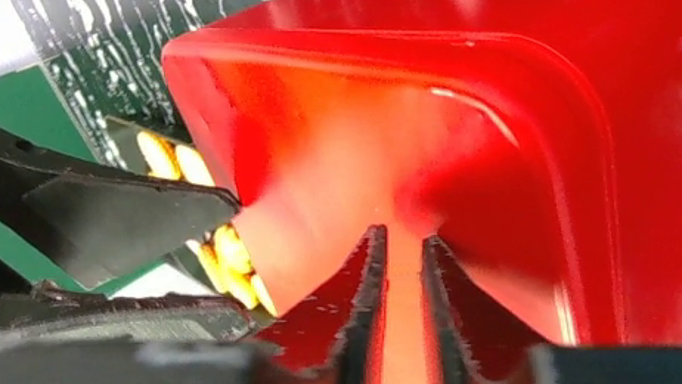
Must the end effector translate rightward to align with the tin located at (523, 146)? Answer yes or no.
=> yes
